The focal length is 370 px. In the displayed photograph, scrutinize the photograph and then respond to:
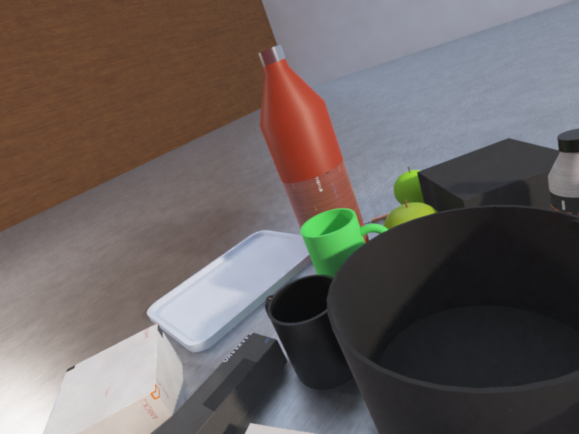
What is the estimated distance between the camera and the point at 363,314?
0.342m

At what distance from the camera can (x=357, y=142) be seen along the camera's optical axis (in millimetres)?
1175

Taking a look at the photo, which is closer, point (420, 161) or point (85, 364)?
point (85, 364)

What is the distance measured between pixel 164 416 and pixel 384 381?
24.1cm

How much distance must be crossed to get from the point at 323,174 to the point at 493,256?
0.206 metres

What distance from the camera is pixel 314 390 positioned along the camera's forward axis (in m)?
0.359

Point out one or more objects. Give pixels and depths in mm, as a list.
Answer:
- mug [310, 335]: 329 mm
- bottle [302, 142]: 435 mm
- tray [229, 288]: 598 mm

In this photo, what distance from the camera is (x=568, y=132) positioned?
35.5 cm

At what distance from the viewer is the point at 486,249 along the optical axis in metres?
0.343

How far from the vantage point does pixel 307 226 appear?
442mm

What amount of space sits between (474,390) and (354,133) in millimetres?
1191

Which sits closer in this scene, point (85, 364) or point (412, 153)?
point (85, 364)

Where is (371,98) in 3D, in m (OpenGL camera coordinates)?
(0.420, 0.605, -1.867)

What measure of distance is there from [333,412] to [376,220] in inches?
14.27

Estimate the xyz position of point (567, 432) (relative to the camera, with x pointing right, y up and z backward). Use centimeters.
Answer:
(13.7, -10.6, -18.0)

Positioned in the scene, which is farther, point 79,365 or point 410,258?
point 79,365

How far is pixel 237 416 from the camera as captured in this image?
0.353m

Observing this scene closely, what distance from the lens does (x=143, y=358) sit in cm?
39.1
